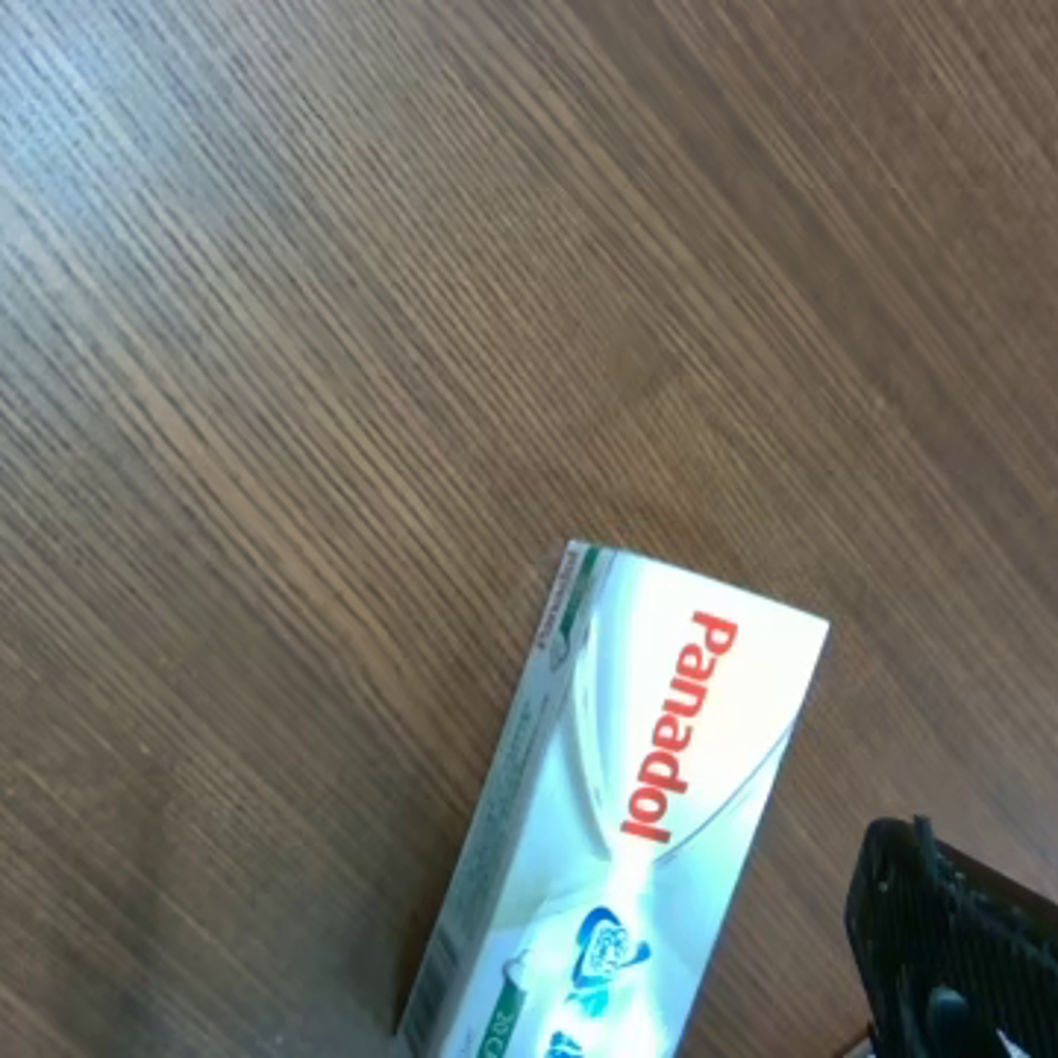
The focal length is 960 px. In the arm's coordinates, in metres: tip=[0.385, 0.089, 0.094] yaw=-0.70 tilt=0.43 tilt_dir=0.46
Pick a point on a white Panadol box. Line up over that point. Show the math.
White Panadol box: at (668, 674)
Spot straight below the gripper: (302, 661)
Offset right in the picture ≈ 0.071 m
Offset up in the picture ≈ 0.000 m
Picture right, in the arm's axes = (cos(yaw), sin(yaw)) = (cos(-0.70), sin(-0.70)) = (0.765, -0.644)
Picture up, in the arm's axes = (-sin(yaw), cos(yaw)) = (0.644, 0.765)
Move = offset right × picture right + offset up × picture up = 0.071 × (0.765, -0.644) + 0.000 × (0.644, 0.765) = (0.054, -0.046) m
New position = tip + move = (0.385, 0.089) + (0.054, -0.046) = (0.439, 0.043) m
Distance to move = √(0.054² + (-0.046)²) = 0.071 m
Lined up to begin with (within 0.02 m)? 0.071 ≥ 0.02, so no
